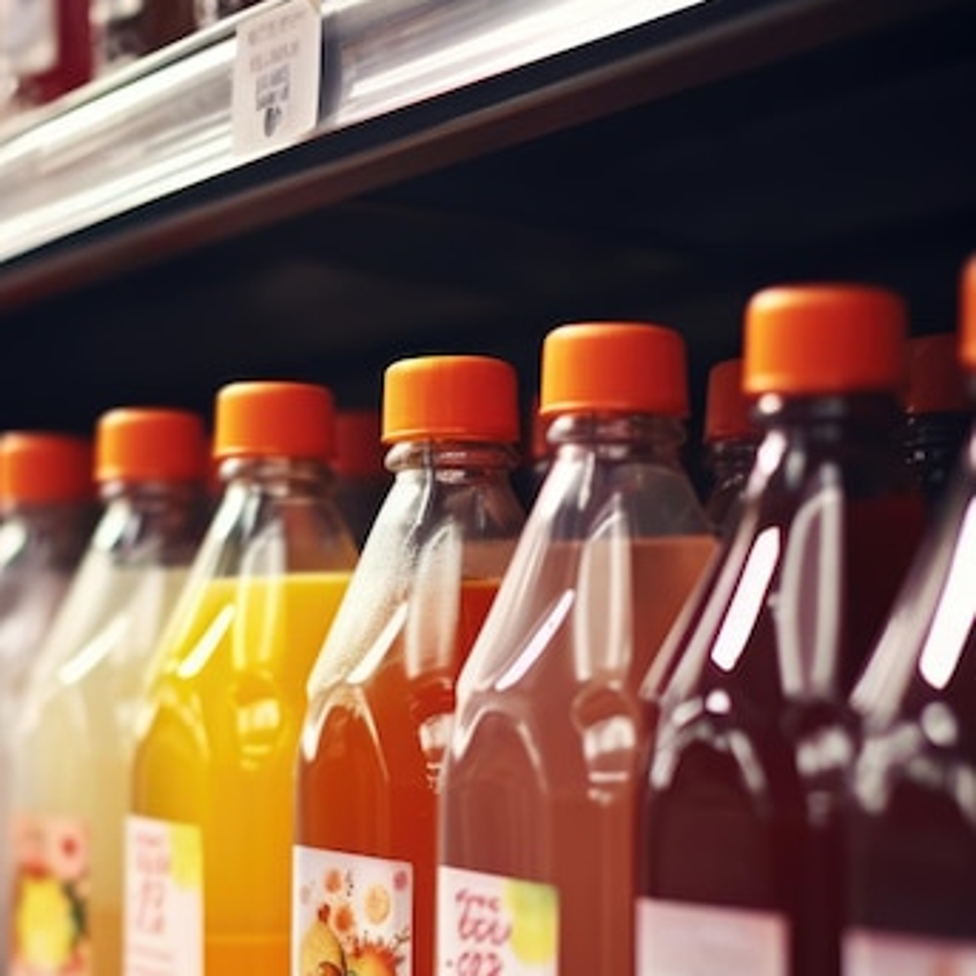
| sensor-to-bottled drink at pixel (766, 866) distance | 0.75 m |
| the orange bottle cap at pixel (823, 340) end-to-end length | 0.04 m |
